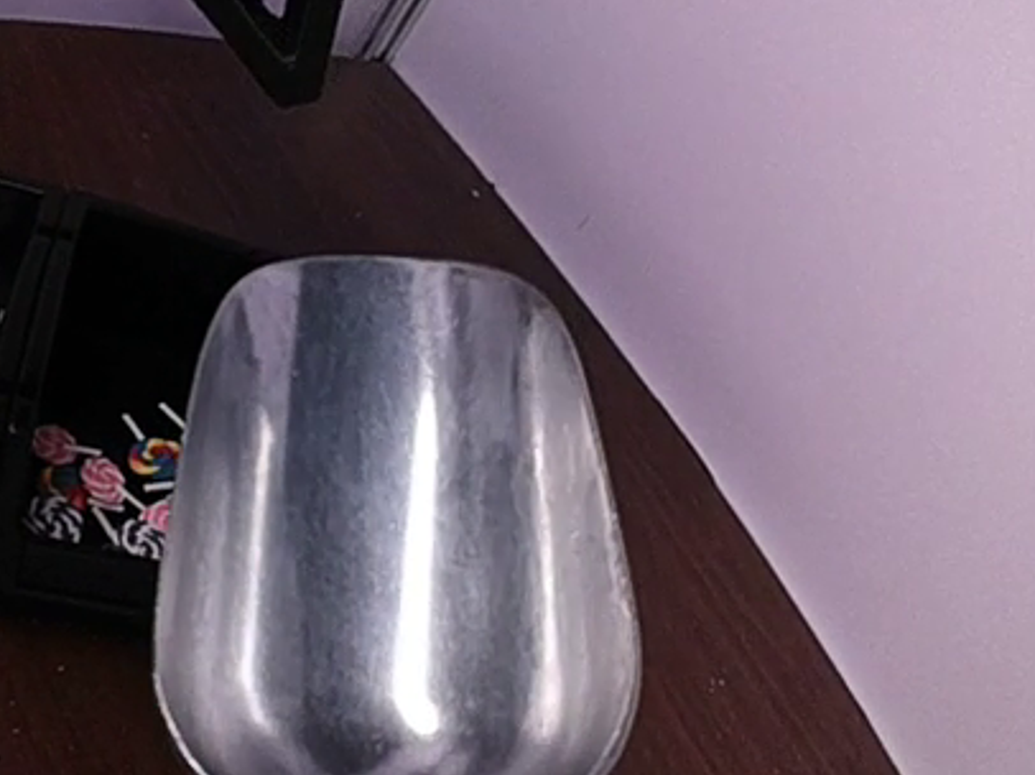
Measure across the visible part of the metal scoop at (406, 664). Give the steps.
Real size ≈ 5.5 cm
Edge pixels: (156, 664), (638, 664)
Apparent size = 638 − 156 = 482 px
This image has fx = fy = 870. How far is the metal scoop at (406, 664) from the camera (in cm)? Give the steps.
Depth = focal length × real size ÷ apparent size = 870 × 5.5 ÷ 482 = 9.9 cm
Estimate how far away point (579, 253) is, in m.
0.72
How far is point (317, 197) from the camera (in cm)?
60.0
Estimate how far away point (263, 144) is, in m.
0.61
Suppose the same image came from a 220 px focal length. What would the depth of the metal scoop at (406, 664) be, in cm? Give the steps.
Depth = focal length × real size ÷ apparent size = 220 × 5.5 ÷ 482 = 2.5 cm
